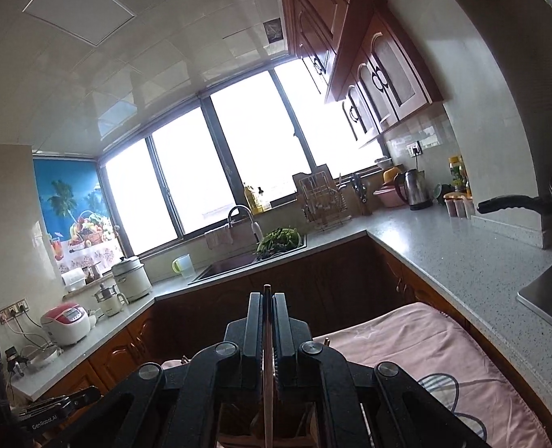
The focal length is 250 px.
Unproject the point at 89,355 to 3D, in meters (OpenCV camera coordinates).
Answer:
(-0.906, 0.637, 0.832)

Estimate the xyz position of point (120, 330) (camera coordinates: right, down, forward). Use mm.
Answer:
(-874, 596, 1109)

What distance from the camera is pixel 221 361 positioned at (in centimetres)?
7.0

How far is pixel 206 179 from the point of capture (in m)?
2.16

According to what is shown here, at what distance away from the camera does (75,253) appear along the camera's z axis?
158.4 cm

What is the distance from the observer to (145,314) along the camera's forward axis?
4.492 ft

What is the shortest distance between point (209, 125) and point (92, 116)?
105.9 cm

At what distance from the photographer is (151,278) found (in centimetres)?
213.1

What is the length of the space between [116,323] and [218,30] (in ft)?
6.36

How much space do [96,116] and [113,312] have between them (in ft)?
5.05

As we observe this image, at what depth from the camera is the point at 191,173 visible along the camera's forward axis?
2.17 meters

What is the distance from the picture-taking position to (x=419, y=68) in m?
0.63

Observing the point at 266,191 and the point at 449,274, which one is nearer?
the point at 449,274

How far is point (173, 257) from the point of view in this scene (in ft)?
6.80

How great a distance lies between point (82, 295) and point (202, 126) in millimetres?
1764

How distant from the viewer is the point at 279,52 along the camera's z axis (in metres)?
1.79

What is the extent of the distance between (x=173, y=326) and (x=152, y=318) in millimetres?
171

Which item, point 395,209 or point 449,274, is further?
point 395,209

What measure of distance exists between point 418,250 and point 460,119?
1.554 feet

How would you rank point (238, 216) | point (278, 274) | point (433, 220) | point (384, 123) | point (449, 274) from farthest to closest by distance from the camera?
point (238, 216) → point (278, 274) → point (384, 123) → point (433, 220) → point (449, 274)

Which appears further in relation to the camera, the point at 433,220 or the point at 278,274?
the point at 278,274

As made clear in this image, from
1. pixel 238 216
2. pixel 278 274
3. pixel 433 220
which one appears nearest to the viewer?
pixel 433 220

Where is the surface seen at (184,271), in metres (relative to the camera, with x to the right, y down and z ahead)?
(-0.706, 0.362, 1.806)
